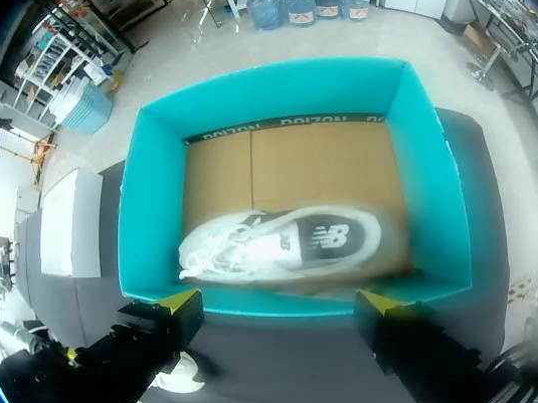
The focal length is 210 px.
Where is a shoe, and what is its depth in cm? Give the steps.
Position in the image: (248, 246)
Edge pixels: (278, 212), (283, 281)
Span in pixels = √((283 - 278)² + (281 - 212)²) = 69 px
Real span ≈ 8.2 cm
Depth = focal length × real span / span in pixels = 210 × 8.2 / 69 = 25.0 cm
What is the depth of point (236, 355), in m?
0.32
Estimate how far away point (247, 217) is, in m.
0.26
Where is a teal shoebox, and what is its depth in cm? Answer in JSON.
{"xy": [322, 87], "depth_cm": 26.1}
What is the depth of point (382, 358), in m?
0.07
